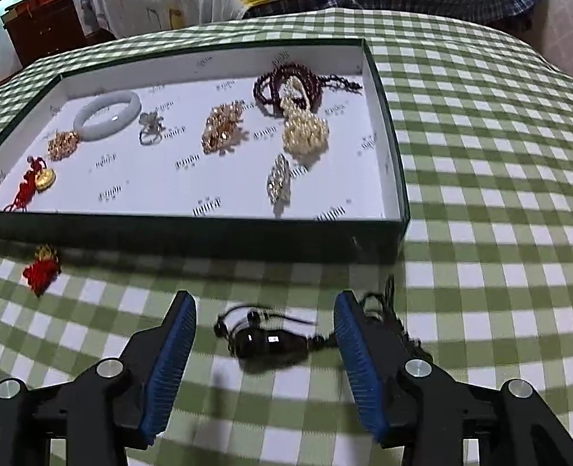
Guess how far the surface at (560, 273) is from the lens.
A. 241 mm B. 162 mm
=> B
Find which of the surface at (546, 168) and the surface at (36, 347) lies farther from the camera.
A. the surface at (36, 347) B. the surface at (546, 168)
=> B
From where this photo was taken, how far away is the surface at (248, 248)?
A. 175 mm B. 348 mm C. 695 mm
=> A
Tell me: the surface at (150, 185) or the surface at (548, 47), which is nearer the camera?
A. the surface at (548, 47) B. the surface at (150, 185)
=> B
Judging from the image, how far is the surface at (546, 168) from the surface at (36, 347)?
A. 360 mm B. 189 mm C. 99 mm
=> A
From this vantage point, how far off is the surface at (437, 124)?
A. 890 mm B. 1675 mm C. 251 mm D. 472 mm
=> C
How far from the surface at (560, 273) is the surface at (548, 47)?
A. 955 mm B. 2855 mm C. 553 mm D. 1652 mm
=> D
